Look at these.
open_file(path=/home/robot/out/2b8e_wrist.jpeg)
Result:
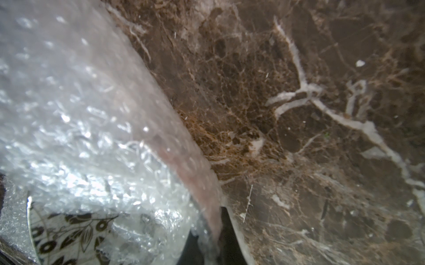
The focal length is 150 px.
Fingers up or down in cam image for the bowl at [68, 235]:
down
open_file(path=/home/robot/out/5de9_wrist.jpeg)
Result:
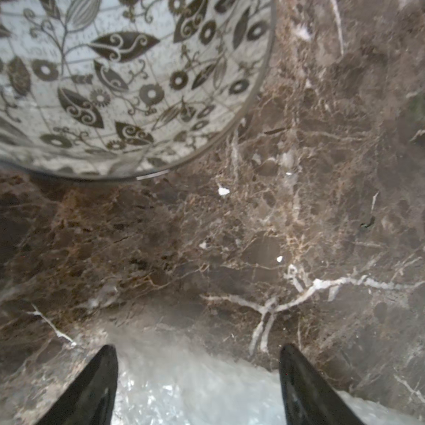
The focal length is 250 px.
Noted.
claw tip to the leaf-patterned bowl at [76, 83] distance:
11.5 centimeters
